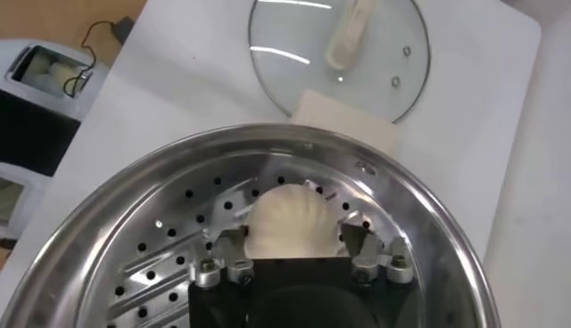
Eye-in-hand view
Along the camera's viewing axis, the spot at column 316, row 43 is 43.5 centimetres out.
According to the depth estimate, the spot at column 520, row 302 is 40.9 centimetres from the camera.
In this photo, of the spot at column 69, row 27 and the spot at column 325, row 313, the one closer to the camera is the spot at column 325, row 313.
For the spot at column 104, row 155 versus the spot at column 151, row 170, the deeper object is the spot at column 104, row 155.
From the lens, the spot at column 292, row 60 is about 42.6 centimetres away.
